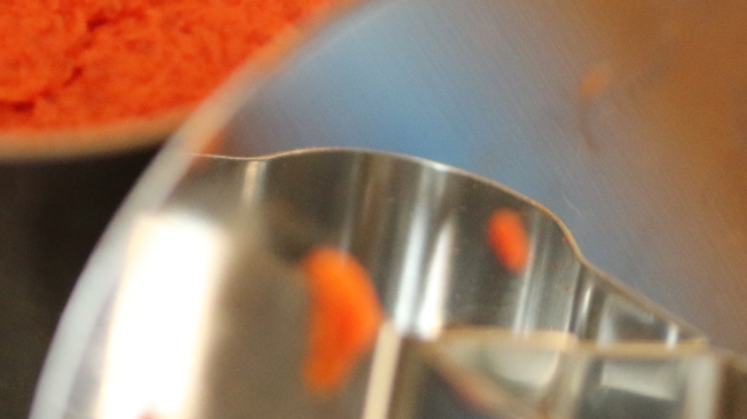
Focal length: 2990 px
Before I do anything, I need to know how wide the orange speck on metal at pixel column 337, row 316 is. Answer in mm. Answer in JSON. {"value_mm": 5}
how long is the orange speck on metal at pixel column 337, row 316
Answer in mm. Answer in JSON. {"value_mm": 10}
